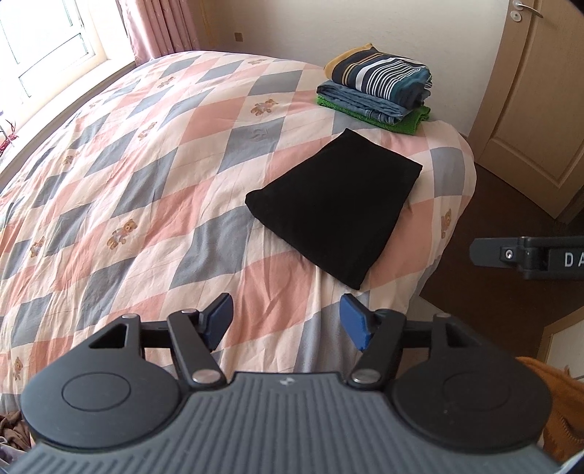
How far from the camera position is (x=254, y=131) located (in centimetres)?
62.8

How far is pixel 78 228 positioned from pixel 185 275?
38.6cm

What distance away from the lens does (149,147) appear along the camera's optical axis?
63.0cm

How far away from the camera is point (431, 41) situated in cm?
103.6

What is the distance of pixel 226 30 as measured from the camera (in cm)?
187.7

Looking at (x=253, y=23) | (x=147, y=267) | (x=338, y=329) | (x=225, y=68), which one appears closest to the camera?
(x=338, y=329)

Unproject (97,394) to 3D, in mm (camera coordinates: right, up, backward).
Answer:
(-46, -40, -44)

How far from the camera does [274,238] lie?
0.459m

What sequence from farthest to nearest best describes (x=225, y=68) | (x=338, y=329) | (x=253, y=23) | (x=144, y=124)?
(x=253, y=23), (x=225, y=68), (x=144, y=124), (x=338, y=329)

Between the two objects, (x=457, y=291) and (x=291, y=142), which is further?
(x=457, y=291)

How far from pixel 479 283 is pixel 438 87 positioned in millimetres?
1094

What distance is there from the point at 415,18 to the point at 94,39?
268.4 centimetres

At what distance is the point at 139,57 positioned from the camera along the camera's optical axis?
4.946ft

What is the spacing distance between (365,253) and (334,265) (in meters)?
0.054

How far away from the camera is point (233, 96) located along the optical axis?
0.686 meters

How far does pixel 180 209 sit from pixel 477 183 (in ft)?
4.659

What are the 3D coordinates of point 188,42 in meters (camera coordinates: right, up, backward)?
(-0.777, 1.492, -1.679)

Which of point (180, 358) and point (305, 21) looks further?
point (305, 21)

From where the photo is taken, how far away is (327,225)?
439 millimetres

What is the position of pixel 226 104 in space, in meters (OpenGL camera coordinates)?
(-0.160, 0.339, -0.667)

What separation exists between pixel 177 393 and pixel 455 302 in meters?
1.096

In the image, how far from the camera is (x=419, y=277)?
0.424 meters

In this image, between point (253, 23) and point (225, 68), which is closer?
point (225, 68)
